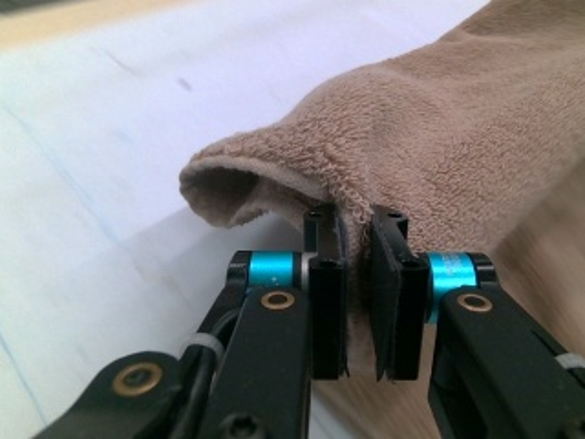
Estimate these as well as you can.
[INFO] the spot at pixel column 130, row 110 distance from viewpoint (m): 0.240
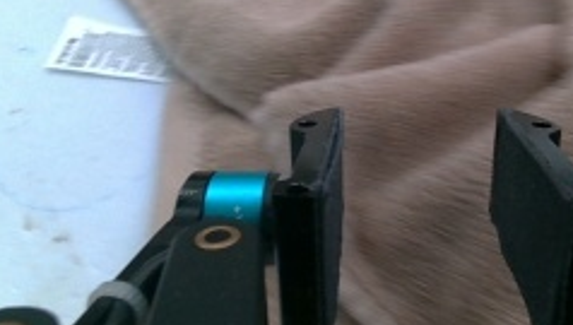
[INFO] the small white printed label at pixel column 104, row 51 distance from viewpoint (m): 0.246
